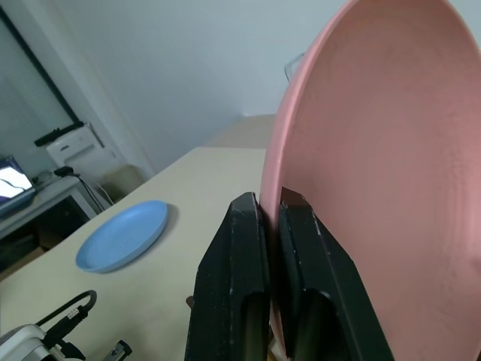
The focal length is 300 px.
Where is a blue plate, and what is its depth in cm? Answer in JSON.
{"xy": [101, 246], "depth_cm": 61.4}
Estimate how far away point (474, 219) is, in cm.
17.5
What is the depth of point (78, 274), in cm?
56.4
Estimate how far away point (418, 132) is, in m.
0.163
